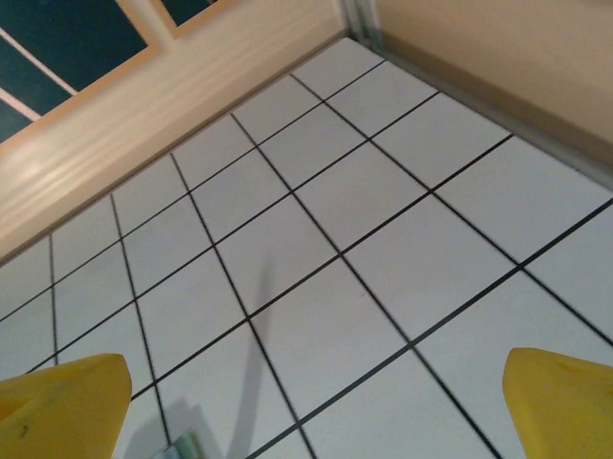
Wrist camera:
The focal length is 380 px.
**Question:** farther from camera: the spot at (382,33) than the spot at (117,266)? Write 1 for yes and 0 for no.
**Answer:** 1

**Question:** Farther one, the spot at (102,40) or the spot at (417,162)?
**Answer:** spot at (102,40)

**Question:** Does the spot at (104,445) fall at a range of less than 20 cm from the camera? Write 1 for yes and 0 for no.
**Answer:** 1

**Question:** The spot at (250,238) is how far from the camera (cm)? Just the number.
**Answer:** 38.6

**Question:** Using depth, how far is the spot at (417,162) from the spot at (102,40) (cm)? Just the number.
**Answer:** 39.0

